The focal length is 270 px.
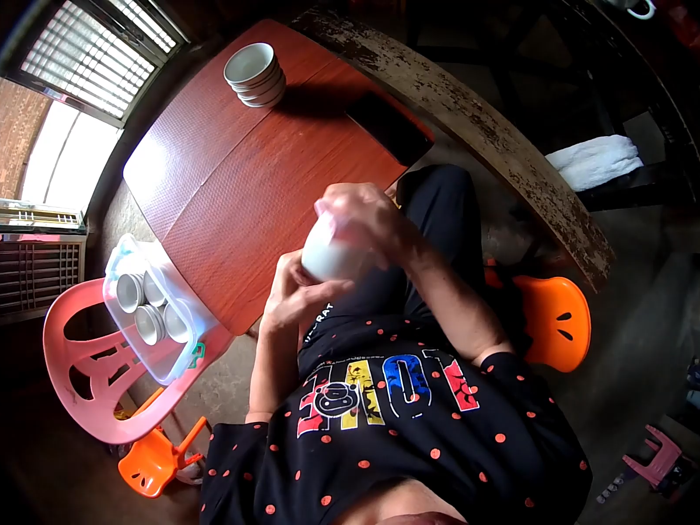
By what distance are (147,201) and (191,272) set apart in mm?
234

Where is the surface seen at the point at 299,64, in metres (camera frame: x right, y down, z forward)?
(-0.119, -0.442, 0.474)

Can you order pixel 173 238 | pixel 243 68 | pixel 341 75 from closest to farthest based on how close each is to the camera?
pixel 243 68 → pixel 341 75 → pixel 173 238

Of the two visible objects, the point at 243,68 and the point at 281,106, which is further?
the point at 281,106

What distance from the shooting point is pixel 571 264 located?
1.718 feet

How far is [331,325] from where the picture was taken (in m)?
0.508

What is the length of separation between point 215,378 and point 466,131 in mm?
1399

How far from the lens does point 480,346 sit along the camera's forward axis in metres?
0.329

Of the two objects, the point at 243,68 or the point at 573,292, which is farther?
the point at 573,292

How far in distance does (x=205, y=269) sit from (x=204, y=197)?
15.8 centimetres

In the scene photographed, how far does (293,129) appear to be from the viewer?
488 millimetres

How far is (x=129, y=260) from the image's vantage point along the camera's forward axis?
1.726 feet

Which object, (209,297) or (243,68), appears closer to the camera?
(243,68)

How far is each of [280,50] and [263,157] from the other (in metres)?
0.284

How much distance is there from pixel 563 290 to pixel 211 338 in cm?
91.7

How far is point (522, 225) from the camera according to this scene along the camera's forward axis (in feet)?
3.253

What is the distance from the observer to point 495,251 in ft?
3.417

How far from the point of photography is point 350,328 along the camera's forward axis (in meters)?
0.480

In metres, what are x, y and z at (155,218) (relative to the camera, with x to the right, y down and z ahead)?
(-0.476, -0.105, 0.526)

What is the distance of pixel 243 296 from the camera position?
0.513 metres

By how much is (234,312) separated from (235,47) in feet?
2.160

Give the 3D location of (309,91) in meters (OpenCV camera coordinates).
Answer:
(-0.088, -0.358, 0.478)

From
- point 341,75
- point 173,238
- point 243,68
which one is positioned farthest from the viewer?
point 173,238
